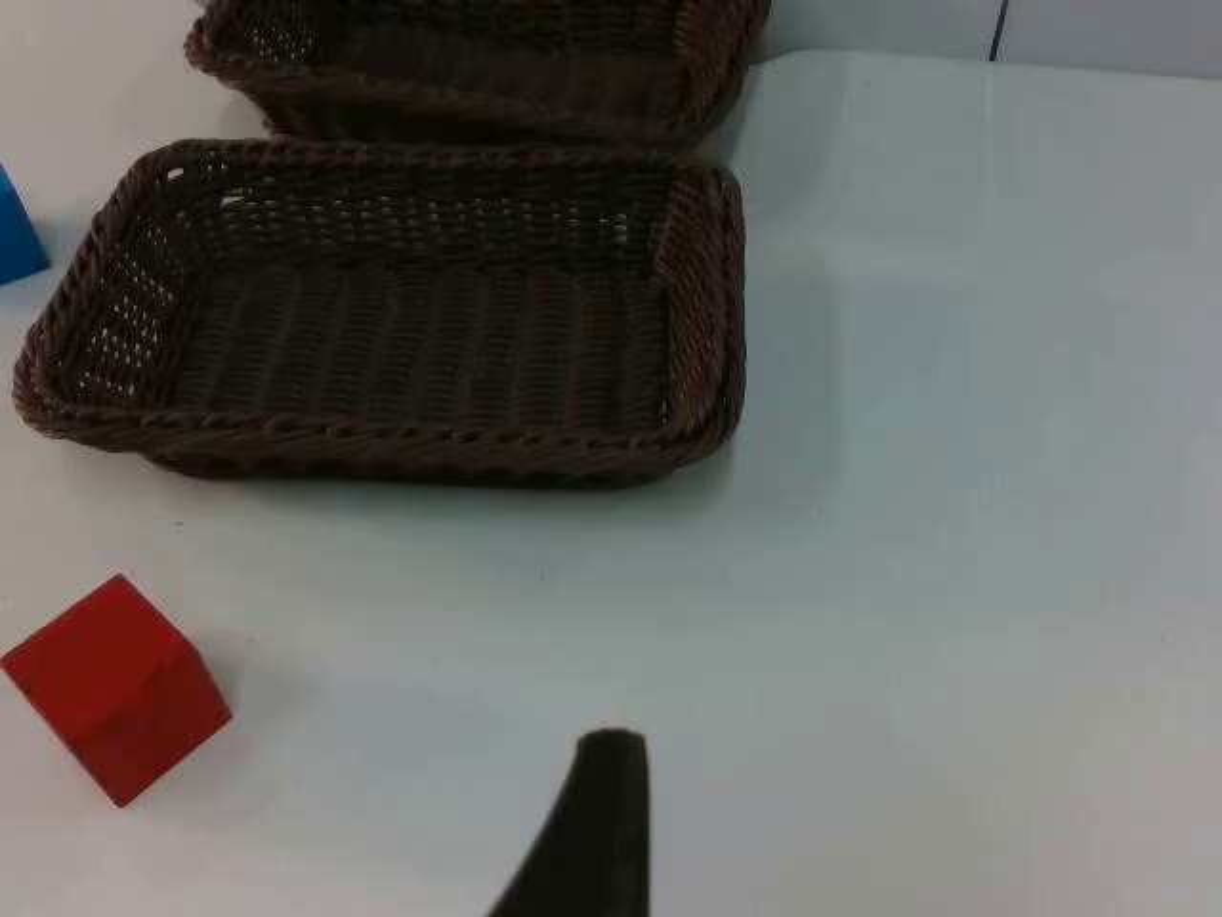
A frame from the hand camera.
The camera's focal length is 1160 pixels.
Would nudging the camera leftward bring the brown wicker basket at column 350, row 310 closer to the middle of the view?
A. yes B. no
A
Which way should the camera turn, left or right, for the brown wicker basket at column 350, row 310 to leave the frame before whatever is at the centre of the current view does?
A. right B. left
A
